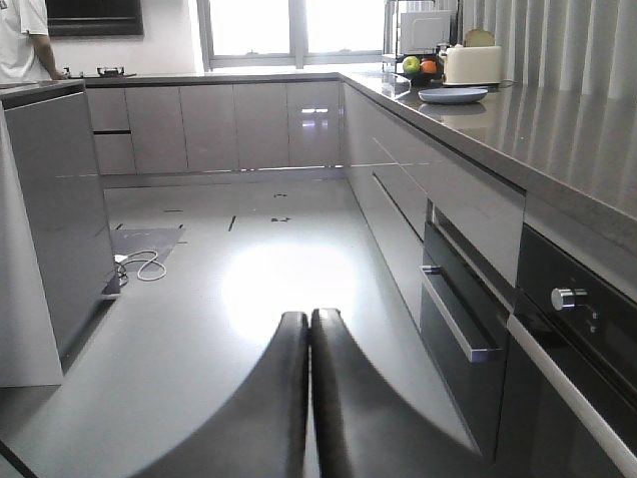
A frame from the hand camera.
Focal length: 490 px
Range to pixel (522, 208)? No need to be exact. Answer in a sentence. The distance between the lens and pixel (522, 208) is 0.8 m.
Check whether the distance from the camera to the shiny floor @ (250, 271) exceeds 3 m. No
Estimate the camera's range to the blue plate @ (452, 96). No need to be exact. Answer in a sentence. In camera coordinates, the blue plate @ (452, 96) has a depth of 1.6 m.
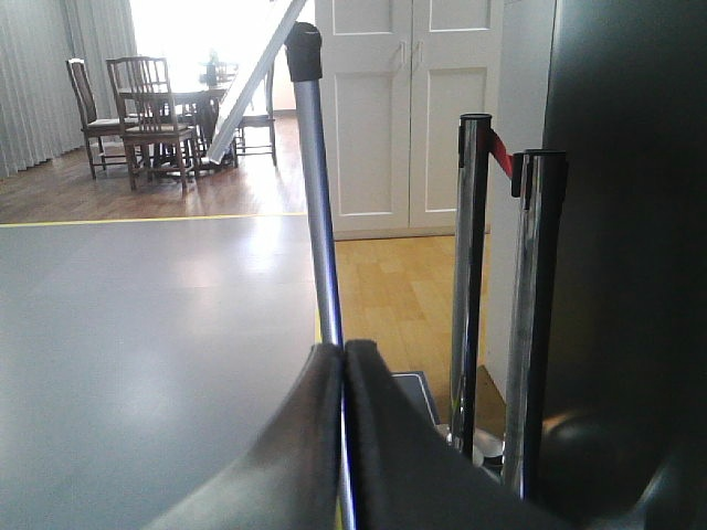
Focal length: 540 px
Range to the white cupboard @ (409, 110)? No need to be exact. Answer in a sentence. The distance between the lens and the white cupboard @ (409, 110) is 3.0 m.
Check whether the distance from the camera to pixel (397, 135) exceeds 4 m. No
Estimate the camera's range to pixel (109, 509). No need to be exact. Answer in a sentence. In camera coordinates, pixel (109, 509) has a depth of 1.3 m.
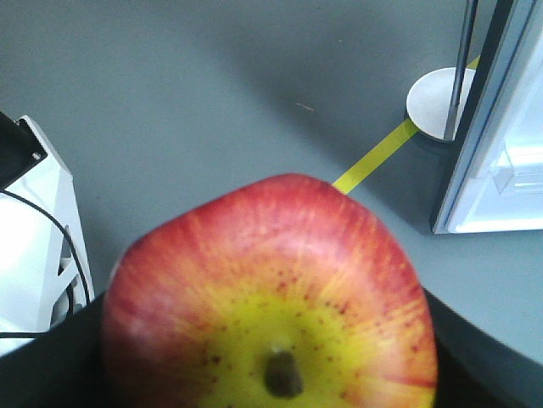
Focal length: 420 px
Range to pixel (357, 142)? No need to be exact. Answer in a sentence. The distance between the lens and pixel (357, 142) is 1.3 m.
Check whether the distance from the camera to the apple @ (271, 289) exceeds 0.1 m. No
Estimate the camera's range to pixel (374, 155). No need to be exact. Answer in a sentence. In camera coordinates, pixel (374, 155) has a depth of 1.3 m.
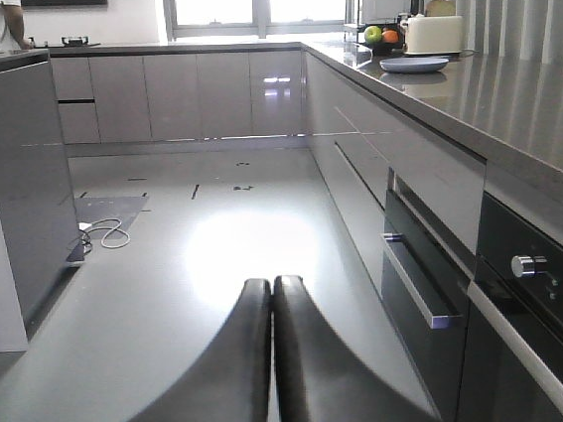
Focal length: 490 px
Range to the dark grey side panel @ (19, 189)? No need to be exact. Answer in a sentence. The distance between the lens and the dark grey side panel @ (19, 189) is 1.6 m.
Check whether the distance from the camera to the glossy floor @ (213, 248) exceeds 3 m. No
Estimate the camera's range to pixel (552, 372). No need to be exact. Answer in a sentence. In camera coordinates, pixel (552, 372) has a depth of 0.6 m.
